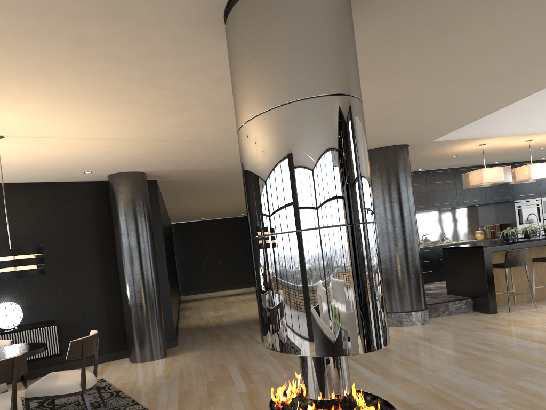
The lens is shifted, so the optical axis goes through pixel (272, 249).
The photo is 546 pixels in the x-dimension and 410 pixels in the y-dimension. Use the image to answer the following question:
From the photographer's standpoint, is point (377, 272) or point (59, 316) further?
point (59, 316)

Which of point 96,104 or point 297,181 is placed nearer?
point 297,181

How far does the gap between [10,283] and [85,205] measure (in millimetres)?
1485

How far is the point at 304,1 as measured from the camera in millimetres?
2133

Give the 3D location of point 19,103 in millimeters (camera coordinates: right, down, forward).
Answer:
(-1931, -1117, 3585)

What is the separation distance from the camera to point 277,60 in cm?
220

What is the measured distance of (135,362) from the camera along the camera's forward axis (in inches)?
266

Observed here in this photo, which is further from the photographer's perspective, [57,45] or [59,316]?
[59,316]

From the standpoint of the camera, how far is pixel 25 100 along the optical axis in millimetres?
3546

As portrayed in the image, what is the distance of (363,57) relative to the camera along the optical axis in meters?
3.47

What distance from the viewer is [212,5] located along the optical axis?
250 centimetres

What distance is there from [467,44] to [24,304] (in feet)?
20.3

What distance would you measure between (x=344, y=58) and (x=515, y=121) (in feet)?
21.1

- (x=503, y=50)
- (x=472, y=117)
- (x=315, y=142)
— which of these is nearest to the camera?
(x=315, y=142)

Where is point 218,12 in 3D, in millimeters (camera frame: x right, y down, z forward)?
(-296, -1302, 2577)

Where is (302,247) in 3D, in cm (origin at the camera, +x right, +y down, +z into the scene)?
(14, -1, 219)

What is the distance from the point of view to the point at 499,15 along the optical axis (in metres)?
3.03

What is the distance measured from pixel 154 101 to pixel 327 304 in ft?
8.50

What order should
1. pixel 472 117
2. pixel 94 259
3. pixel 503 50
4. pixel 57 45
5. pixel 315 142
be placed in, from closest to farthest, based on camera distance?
1. pixel 315 142
2. pixel 57 45
3. pixel 503 50
4. pixel 472 117
5. pixel 94 259

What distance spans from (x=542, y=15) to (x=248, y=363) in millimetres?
4629

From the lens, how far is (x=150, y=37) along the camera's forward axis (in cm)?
278

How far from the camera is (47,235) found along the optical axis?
6.73 metres

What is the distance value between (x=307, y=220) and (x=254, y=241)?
0.44m
